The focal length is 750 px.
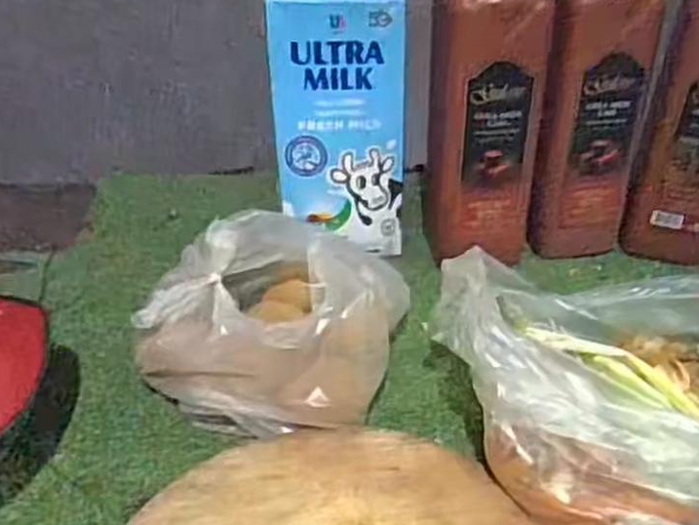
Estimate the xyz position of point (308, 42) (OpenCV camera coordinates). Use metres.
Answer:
(-0.025, -0.145, 0.538)

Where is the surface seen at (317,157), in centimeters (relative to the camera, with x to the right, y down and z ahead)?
(-2.1, -7.4, 57.5)

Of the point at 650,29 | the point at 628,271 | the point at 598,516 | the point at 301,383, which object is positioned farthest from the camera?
the point at 628,271

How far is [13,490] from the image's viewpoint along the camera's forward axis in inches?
17.72

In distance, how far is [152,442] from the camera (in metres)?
0.476

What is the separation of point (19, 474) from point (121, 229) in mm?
257

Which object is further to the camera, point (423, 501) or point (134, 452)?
point (134, 452)

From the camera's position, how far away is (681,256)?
2.005ft

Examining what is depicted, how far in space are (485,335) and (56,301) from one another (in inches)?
13.71

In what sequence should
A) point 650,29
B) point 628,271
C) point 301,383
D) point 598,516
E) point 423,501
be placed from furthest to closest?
point 628,271 > point 650,29 > point 301,383 > point 423,501 > point 598,516

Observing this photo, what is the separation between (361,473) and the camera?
1.380 ft

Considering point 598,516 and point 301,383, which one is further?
point 301,383

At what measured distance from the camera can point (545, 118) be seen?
568 millimetres

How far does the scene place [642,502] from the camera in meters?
0.361

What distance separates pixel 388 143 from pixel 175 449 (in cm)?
26.6

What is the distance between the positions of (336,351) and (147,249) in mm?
257

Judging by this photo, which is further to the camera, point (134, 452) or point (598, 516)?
point (134, 452)

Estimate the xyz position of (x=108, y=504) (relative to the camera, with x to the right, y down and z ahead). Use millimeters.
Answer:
(-138, 141, 438)

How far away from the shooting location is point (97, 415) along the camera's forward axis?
500 mm

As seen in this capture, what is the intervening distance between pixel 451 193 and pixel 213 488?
28.5 centimetres

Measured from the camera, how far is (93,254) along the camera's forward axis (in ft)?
2.100

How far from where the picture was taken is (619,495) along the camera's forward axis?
1.194ft

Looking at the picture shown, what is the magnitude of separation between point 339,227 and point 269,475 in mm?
234
